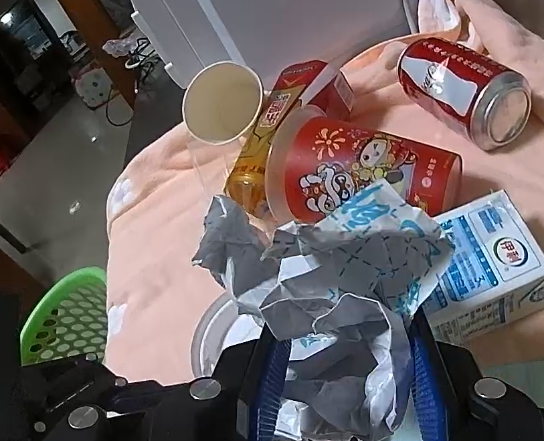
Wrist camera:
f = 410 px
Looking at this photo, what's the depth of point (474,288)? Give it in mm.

Point (474,288) sits about 183mm away.

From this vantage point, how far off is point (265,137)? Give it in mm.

About 317mm from the camera.

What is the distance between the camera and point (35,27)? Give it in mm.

Roughly 4479mm from the viewpoint.

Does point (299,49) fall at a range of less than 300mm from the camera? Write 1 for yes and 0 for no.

0

